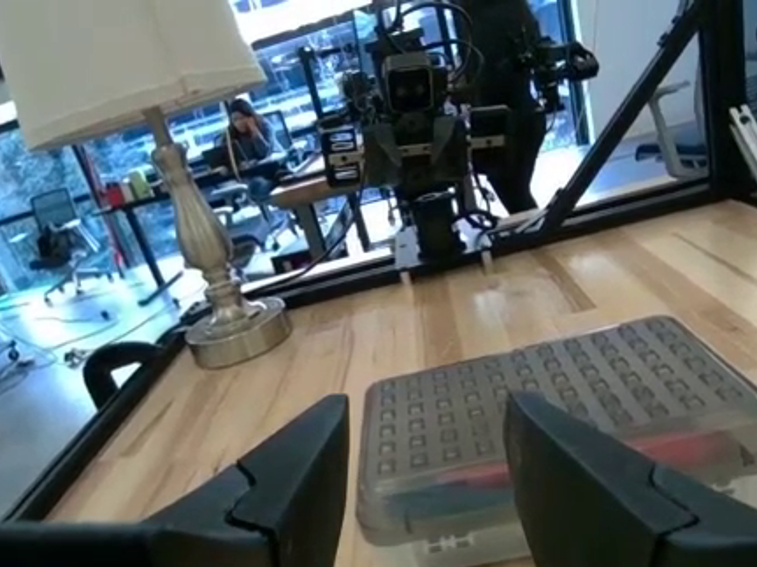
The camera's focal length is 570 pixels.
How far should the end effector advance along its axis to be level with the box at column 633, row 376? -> 183mm
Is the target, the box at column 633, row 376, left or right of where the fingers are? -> Right
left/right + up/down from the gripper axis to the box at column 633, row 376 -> Right by 127mm, down by 77mm
